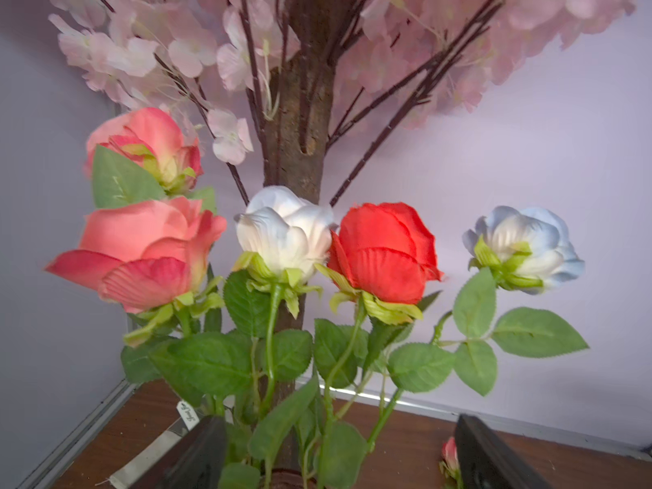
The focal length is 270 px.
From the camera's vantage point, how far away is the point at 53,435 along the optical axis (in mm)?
402

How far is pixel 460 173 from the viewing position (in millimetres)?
453

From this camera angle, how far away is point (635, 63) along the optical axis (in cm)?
38.7

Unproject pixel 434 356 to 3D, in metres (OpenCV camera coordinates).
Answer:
(0.081, 0.079, 0.196)

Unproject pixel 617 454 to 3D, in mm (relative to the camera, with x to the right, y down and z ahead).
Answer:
(653, 437, 550)

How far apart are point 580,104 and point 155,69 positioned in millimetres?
544

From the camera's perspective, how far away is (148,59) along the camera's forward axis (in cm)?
21.8

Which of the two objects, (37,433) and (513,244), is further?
(37,433)

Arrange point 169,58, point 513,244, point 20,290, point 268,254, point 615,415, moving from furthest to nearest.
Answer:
1. point 615,415
2. point 20,290
3. point 169,58
4. point 513,244
5. point 268,254

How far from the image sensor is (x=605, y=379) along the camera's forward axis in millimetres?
539

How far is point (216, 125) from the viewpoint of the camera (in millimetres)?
228

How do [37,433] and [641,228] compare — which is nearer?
[37,433]

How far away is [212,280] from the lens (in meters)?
0.173

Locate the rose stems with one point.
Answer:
[328, 400]

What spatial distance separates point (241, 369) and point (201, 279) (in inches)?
2.36

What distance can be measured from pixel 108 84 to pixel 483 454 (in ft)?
1.088

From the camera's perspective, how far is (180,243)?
0.141 m

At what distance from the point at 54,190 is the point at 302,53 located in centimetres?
37.6
